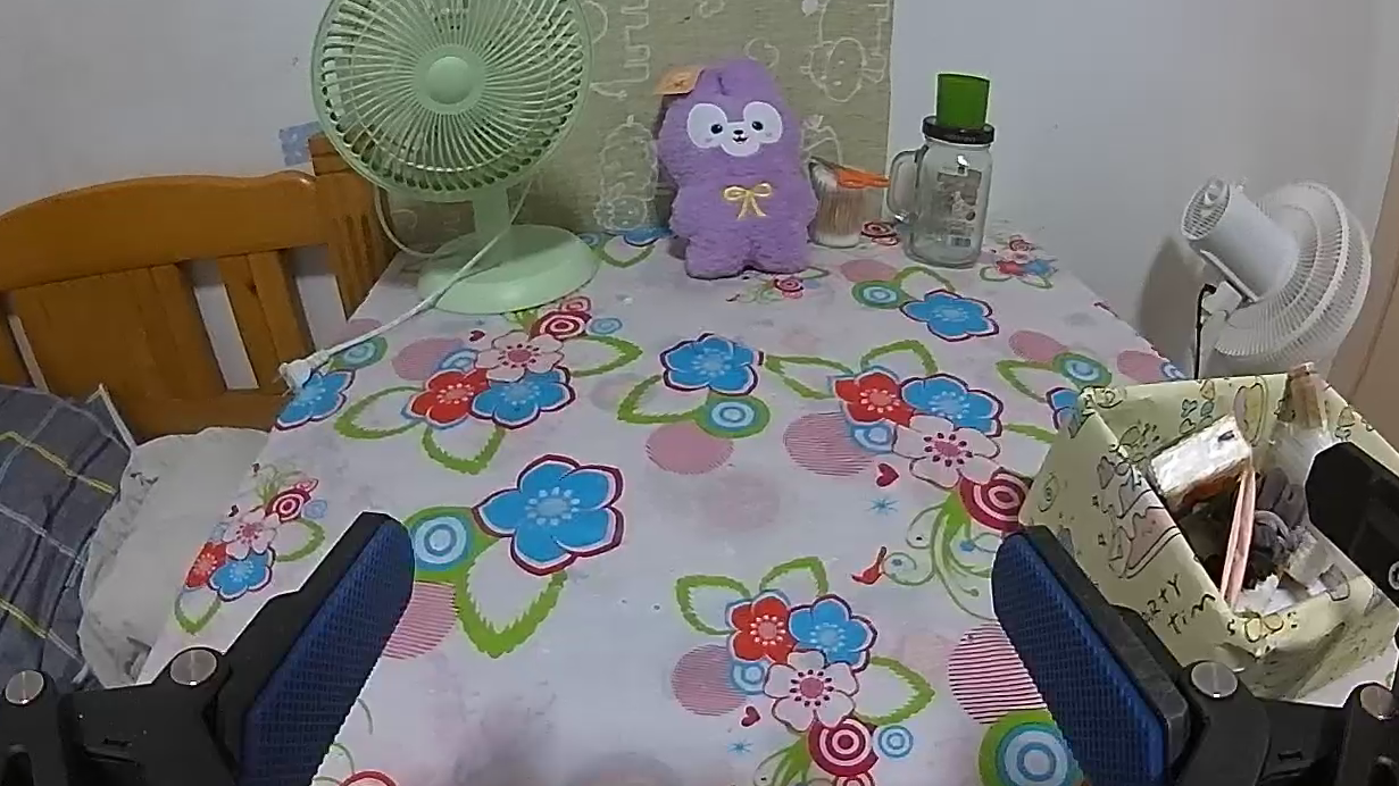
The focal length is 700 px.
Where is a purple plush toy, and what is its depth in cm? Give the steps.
Position in the image: (744, 206)
Edges: (674, 181), (800, 160)
Size in the image = sqrt((800 - 674)**2 + (181 - 160)**2) = 128 px
True size ~ 12.1 cm
Distance from the camera = focal length * true size / size in the image = 700 * 12.1 / 128 = 66.2 cm
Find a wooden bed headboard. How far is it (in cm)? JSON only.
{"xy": [125, 267], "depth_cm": 66.5}
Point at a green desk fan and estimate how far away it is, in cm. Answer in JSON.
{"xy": [454, 47], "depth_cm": 45.0}
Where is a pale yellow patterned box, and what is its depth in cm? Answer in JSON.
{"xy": [1091, 492], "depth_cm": 26.5}
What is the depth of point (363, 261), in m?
0.70
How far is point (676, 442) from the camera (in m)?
0.43
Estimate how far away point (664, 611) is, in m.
0.32
